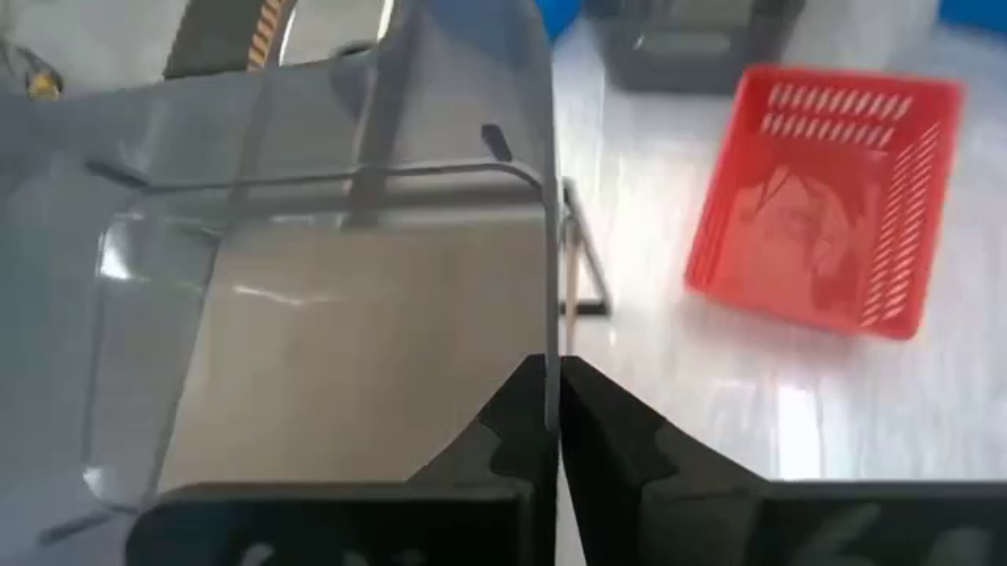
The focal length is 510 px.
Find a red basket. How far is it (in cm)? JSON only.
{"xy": [815, 236], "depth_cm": 34.5}
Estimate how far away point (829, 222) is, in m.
0.345
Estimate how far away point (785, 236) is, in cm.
35.0
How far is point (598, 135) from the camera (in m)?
0.420
